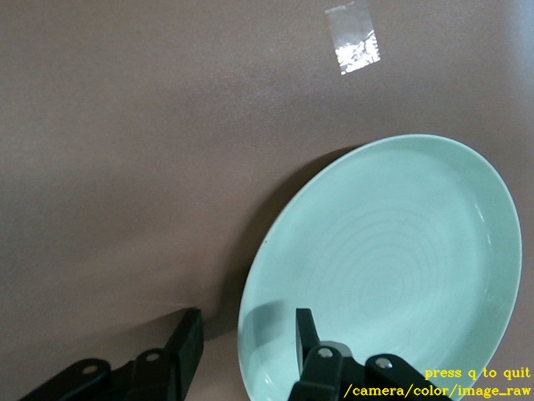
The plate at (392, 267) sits 184 mm from the camera.
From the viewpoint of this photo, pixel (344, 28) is 151 mm away.
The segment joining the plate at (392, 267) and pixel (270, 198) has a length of 85 mm.
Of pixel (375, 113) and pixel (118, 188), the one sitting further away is pixel (375, 113).
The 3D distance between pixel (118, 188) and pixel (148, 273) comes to 39 mm.
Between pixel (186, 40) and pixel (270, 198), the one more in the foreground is pixel (186, 40).
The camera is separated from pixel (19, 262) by 125 mm.
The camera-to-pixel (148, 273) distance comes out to 142 mm.
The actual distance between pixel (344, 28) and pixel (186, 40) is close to 74 mm.
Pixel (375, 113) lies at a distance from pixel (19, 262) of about 171 mm.
